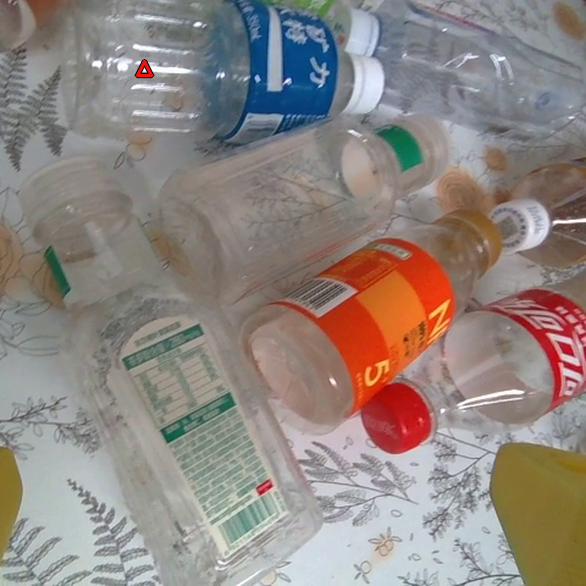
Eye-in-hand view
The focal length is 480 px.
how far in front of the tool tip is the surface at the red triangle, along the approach 14 centimetres
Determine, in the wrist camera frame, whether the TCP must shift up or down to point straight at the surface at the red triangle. up
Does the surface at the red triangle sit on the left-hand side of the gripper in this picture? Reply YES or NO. YES
